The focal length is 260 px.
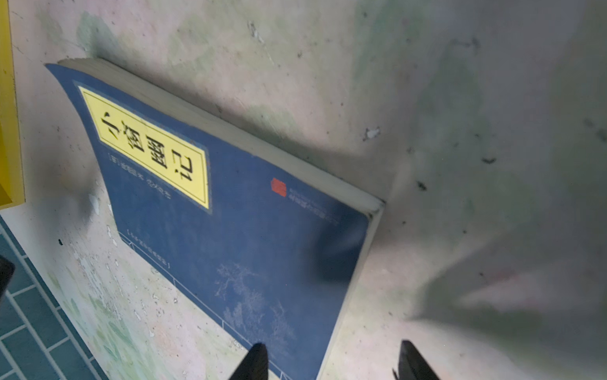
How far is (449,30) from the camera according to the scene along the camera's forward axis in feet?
0.22

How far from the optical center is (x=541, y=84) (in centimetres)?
6.0

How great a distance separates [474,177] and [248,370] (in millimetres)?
87

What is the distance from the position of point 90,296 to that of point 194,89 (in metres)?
0.41

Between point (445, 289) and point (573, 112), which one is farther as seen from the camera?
point (445, 289)

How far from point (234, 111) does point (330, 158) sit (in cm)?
5.0

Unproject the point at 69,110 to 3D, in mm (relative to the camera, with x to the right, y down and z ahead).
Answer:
(-175, -55, 222)

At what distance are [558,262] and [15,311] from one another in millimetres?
847

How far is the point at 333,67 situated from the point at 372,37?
0.049 feet

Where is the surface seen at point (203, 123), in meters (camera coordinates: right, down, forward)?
(-0.043, -0.027, 0.122)

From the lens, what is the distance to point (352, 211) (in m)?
0.09

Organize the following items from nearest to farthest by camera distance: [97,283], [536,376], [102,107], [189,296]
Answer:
1. [536,376]
2. [102,107]
3. [189,296]
4. [97,283]

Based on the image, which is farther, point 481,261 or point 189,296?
point 189,296

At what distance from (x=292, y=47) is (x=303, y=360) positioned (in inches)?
5.29

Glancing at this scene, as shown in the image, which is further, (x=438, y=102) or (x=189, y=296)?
(x=189, y=296)

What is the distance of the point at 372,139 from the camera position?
88 mm

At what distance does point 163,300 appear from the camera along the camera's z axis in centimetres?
24.6

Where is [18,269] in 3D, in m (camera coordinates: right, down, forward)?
(-0.590, 0.156, 0.607)

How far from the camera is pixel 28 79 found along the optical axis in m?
0.25

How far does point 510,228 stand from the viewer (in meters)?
0.07

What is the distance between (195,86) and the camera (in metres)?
0.13

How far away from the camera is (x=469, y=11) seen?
64 millimetres

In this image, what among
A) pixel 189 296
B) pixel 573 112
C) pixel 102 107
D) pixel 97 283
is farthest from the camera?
pixel 97 283
